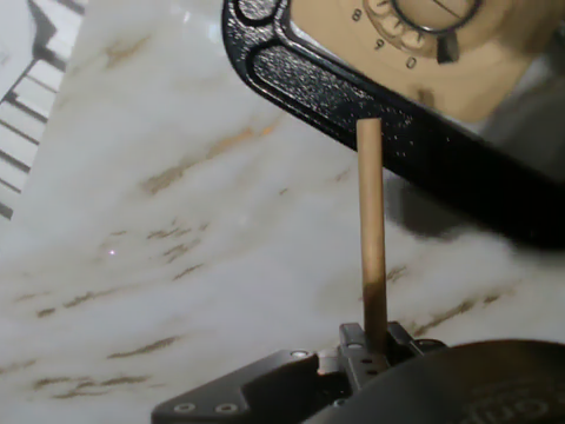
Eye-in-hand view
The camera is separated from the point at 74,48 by 39.1 cm.
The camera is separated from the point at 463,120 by 32.8 cm.
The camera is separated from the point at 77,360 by 47.5 cm.
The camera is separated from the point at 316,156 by 38.6 cm.
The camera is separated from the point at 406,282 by 40.2 cm.
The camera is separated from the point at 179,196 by 41.3 cm.
